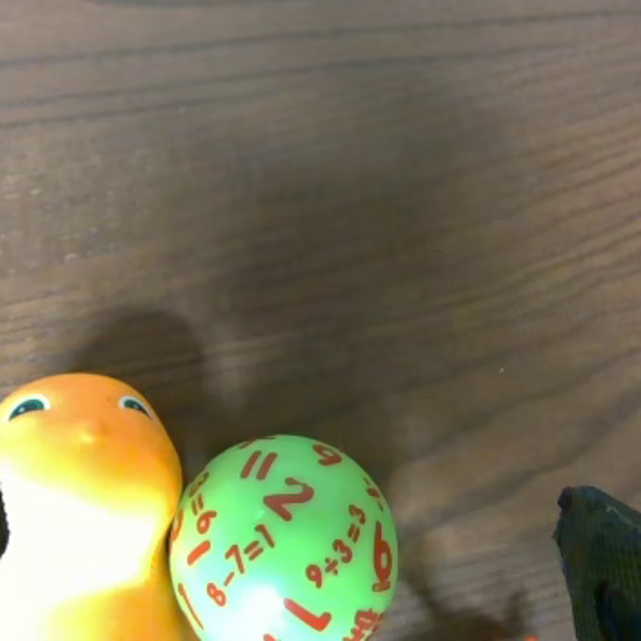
The distance between the camera and the green numbered ball comes out to 145 millimetres.
The gap between the jaw tips and the yellow duck is about 78 millimetres.
The up/down move of the end effector in its own frame that lines it up with the green numbered ball is 42 millimetres down.
